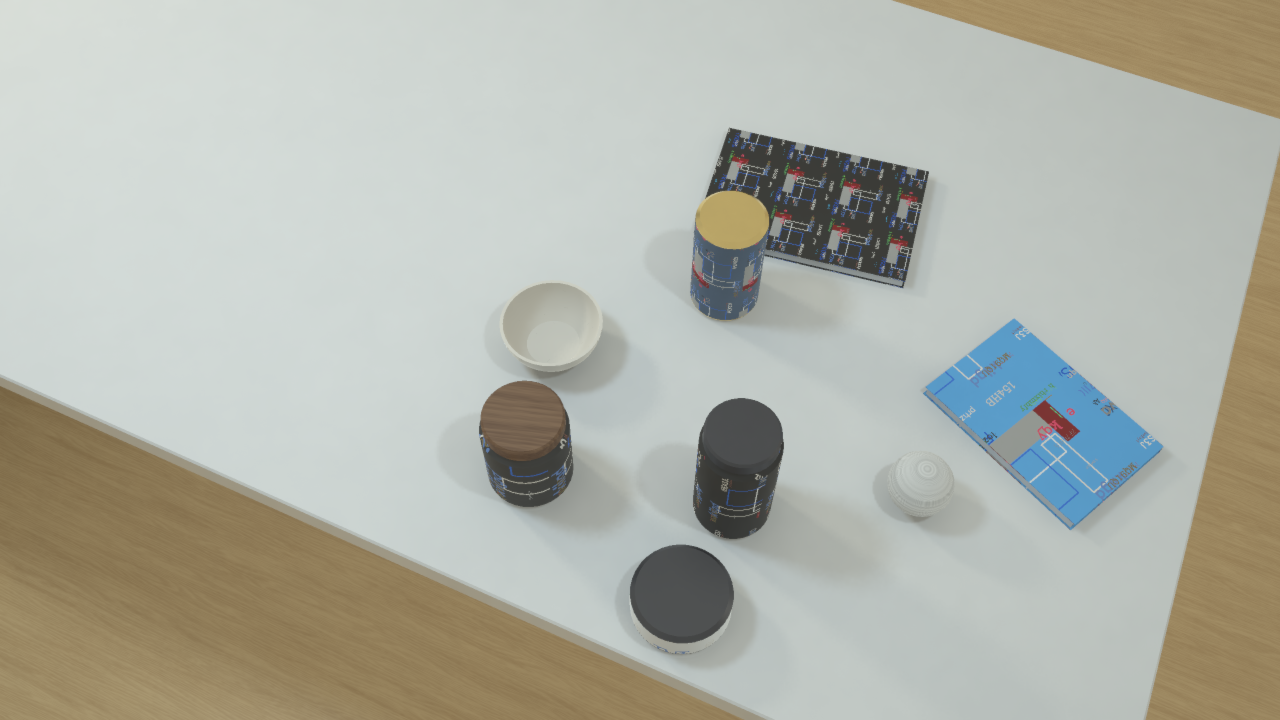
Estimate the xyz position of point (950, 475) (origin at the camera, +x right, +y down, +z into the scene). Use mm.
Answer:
(264, 98, 1047)

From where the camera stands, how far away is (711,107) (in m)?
1.331

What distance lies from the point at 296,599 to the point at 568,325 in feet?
2.589

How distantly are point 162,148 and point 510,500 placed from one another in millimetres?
567

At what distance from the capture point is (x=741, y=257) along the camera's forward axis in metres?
1.096

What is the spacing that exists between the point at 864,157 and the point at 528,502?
51.5 cm

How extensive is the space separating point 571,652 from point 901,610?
0.761 m

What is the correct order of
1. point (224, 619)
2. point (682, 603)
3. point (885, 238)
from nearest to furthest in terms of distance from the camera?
1. point (682, 603)
2. point (885, 238)
3. point (224, 619)

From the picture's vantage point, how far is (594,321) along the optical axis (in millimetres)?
1154

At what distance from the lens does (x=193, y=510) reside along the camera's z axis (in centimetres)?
180.7

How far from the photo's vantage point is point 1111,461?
109.3 centimetres

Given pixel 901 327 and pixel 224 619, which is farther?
pixel 224 619

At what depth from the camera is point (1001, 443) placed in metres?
1.102

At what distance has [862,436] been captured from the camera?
44.06 inches

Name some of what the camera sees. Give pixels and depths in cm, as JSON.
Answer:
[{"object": "can", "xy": [728, 254], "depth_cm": 109.1}, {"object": "bowl", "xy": [551, 325], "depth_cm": 117.6}]

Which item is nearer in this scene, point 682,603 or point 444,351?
point 682,603

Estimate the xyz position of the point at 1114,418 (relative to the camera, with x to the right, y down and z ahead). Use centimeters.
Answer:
(42.9, 5.3, 111.6)

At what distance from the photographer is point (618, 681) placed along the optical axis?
5.501 ft
